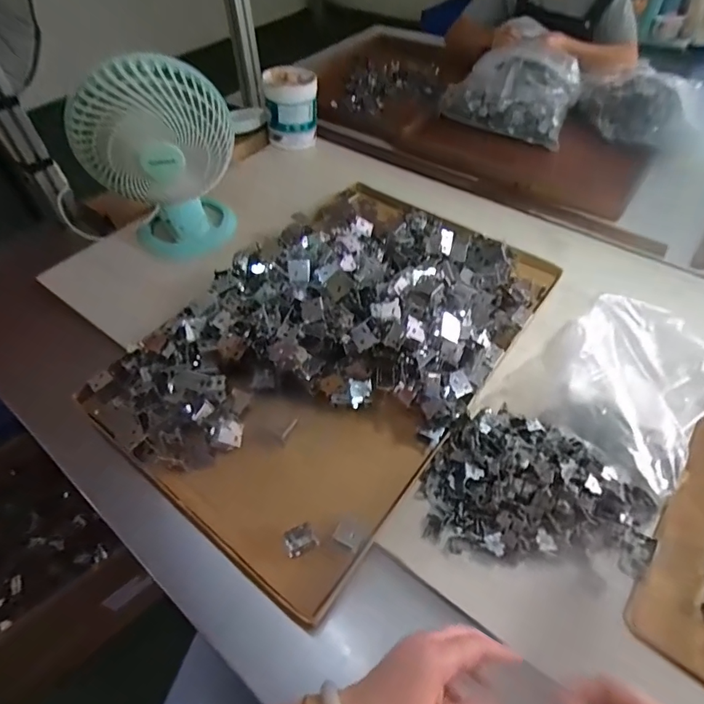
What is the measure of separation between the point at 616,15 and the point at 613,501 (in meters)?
1.448

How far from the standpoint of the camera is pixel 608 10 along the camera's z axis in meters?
1.315

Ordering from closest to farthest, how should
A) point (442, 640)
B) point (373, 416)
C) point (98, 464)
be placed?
1. point (442, 640)
2. point (373, 416)
3. point (98, 464)

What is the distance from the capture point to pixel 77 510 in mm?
1125

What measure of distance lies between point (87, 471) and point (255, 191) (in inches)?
32.32

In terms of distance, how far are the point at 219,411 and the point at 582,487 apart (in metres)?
0.449

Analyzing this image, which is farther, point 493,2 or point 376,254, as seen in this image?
point 493,2

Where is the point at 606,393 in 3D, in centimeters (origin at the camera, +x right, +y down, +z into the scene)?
(30.4, 5.0, 54.2)

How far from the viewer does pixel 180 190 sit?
739 millimetres

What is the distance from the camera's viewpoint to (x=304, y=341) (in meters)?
0.590

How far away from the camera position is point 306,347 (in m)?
0.591

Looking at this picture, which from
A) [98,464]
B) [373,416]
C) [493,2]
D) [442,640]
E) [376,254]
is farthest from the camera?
[493,2]

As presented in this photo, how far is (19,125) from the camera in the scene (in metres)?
1.063

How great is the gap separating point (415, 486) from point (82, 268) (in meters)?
0.850

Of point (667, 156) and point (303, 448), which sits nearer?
point (303, 448)

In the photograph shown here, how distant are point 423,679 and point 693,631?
0.307 metres

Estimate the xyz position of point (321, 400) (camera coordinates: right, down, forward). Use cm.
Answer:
(-4.0, 6.4, 58.9)

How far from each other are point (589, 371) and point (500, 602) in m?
0.284

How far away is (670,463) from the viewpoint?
52.2cm

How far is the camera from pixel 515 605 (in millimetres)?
480

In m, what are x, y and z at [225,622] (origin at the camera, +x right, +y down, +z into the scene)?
(-0.158, 0.338, 0.567)

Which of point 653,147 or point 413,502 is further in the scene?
point 653,147

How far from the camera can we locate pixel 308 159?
117.9 cm
